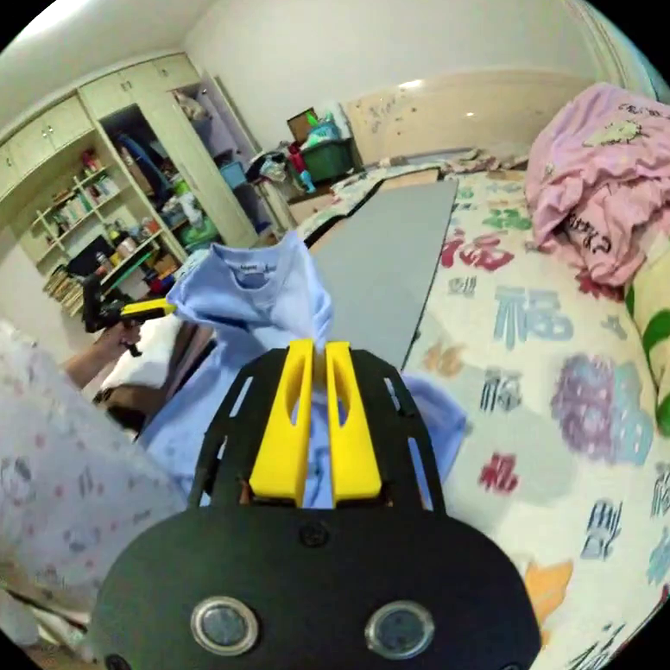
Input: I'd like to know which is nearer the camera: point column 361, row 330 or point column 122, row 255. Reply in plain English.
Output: Looks like point column 361, row 330.
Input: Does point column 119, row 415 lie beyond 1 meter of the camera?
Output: No
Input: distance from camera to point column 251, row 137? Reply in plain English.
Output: The depth is 2.7 meters.
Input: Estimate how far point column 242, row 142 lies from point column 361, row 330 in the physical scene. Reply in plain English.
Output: Straight line: 3.8 meters.
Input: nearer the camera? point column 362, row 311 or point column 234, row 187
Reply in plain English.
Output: Looks like point column 362, row 311.
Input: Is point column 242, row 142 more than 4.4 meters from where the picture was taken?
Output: No
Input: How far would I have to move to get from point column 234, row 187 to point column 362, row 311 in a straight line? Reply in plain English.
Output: It comes to 3.5 meters.
